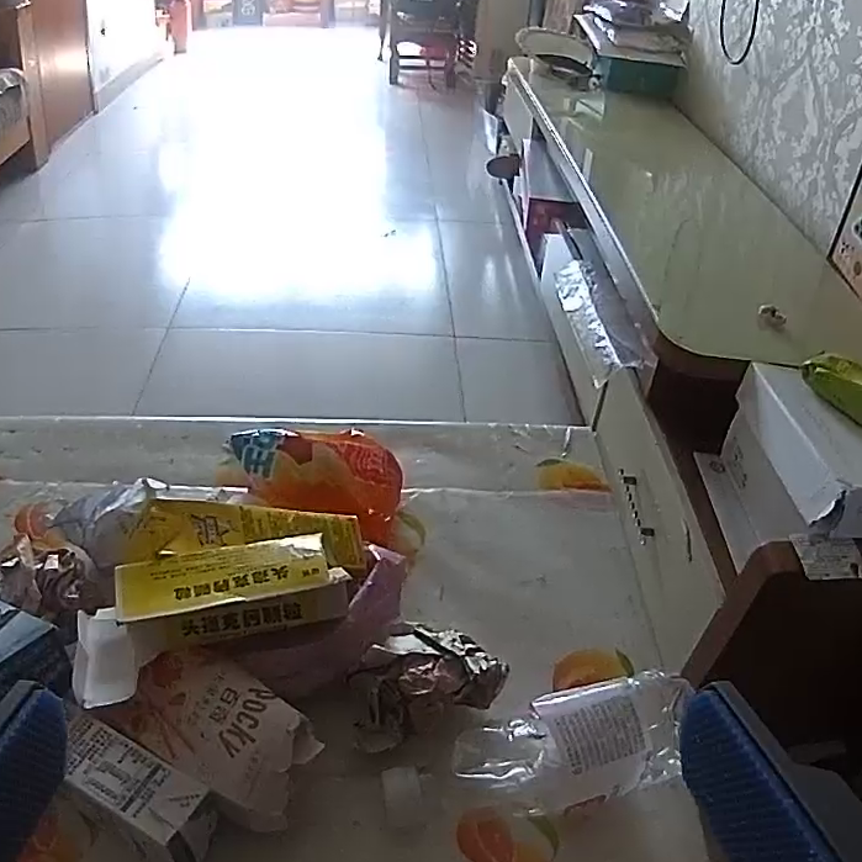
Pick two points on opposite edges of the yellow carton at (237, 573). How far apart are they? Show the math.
Actual size ≈ 10.8 cm
Endpoints: (115, 594), (325, 559)
Apparent size = √((325 − 115)² + (594 − 559)²) = 213 px
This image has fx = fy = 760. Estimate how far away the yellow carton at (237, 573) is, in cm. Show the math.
Depth = focal length × actual size ÷ apparent size = 760 × 10.8 ÷ 213 = 38.5 cm
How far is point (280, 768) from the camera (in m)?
0.335
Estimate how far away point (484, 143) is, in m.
2.506
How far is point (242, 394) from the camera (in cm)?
137.4
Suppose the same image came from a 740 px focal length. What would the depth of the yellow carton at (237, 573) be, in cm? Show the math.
Depth = focal length × actual size ÷ apparent size = 740 × 10.8 ÷ 213 = 37.5 cm
